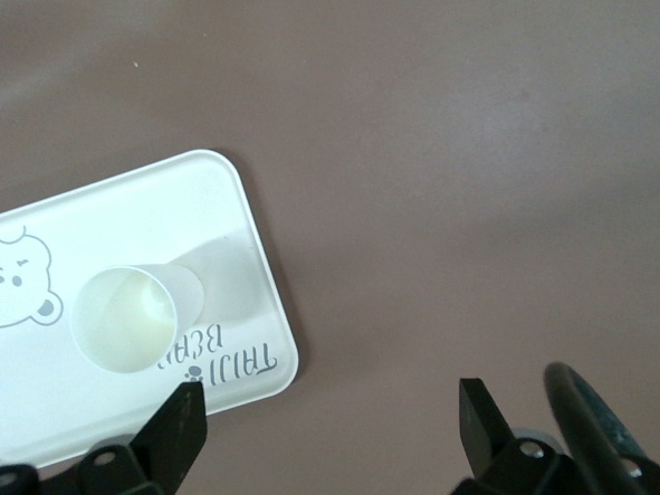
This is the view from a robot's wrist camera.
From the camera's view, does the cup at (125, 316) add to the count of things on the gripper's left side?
yes

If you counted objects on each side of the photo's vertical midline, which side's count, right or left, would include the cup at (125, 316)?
left

